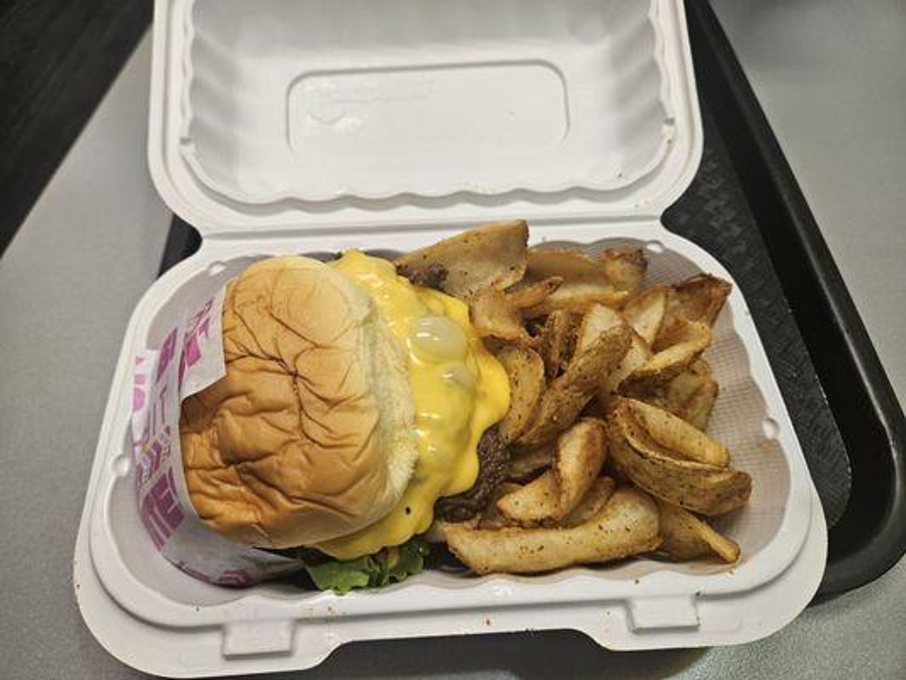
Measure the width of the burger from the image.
10.3 centimeters

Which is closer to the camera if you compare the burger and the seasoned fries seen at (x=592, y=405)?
the burger

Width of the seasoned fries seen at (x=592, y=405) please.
10.7 centimeters

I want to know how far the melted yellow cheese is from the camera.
30.6 centimeters

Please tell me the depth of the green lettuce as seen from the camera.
30.6 centimeters

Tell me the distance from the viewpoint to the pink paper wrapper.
30.2 centimeters

